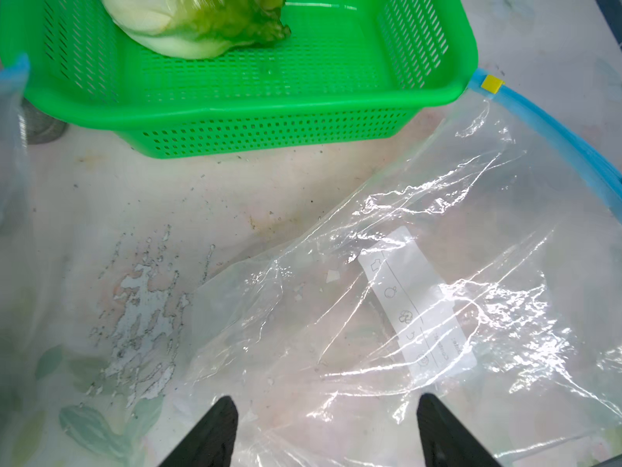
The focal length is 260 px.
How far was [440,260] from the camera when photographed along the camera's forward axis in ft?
0.933

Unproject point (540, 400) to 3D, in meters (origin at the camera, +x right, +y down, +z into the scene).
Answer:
(0.244, 0.166, 0.253)

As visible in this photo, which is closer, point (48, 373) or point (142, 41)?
point (48, 373)

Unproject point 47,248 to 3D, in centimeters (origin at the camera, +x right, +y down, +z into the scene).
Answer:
(-23.0, 1.3, 24.3)

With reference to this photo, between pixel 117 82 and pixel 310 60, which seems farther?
pixel 310 60

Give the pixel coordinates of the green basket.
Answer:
[243,100]

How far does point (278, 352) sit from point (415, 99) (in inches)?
9.49

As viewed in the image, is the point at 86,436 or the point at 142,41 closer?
the point at 86,436

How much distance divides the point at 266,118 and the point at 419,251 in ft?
0.656

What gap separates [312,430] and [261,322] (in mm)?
100

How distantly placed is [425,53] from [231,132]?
0.218m

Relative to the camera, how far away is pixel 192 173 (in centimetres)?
28.0

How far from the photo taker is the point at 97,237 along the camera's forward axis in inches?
9.90

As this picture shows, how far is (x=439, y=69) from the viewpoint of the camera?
263mm

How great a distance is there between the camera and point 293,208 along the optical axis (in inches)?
11.13

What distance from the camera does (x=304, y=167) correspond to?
0.298m

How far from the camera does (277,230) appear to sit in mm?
273

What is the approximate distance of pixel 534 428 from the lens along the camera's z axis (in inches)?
9.63
